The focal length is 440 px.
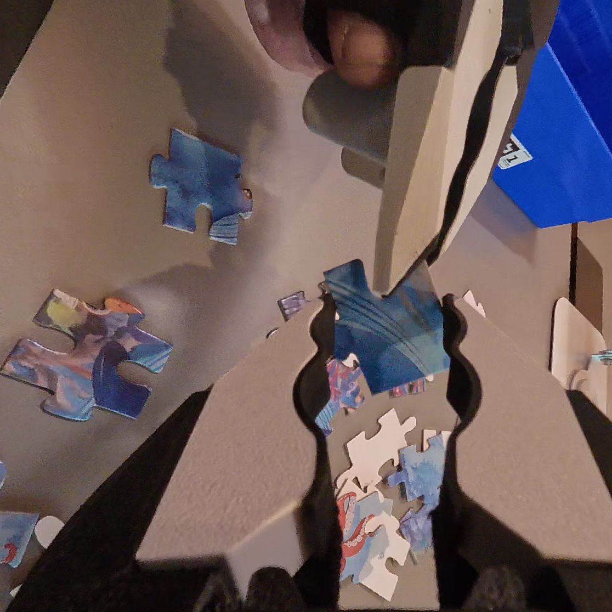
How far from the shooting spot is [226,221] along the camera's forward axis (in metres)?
0.232

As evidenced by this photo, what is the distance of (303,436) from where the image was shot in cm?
8.1

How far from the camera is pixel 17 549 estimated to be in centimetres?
16.4

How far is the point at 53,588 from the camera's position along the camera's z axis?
6.3cm

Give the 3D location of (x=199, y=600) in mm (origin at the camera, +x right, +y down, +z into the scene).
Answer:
(-13, 39, 58)

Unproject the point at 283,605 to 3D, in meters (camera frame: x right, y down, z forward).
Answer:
(-0.002, 0.038, 0.054)

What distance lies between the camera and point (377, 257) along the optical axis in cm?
13.9

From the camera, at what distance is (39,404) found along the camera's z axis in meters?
0.177

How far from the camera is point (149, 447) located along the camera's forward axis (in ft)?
0.276

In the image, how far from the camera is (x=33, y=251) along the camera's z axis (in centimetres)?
18.5

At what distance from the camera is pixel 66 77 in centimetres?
20.4
